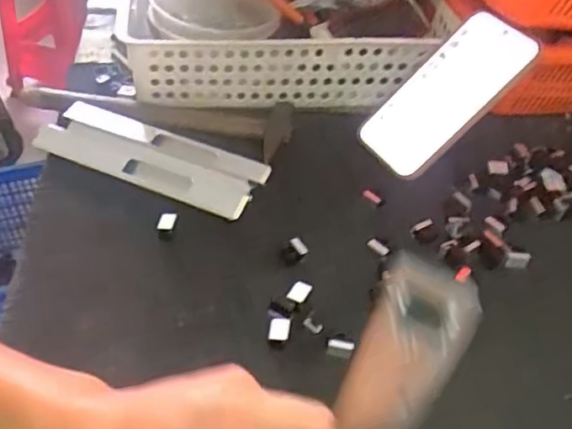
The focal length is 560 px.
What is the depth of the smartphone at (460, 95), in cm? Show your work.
Edge pixels: (515, 28), (382, 162)
Physical span across the view ≈ 17.5 cm
Apparent span = sqrt((515 - 382)^2 + (162 - 28)^2) = 189 px
Depth = focal length * physical span / apparent span = 560 * 17.5 / 189 = 51.9 cm
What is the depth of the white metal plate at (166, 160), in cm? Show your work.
Edge pixels: (45, 125), (251, 200)
Physical span across the view ≈ 20.1 cm
Apparent span = sqrt((251 - 45)^2 + (200 - 125)^2) = 219 px
Depth = focal length * physical span / apparent span = 560 * 20.1 / 219 = 51.4 cm
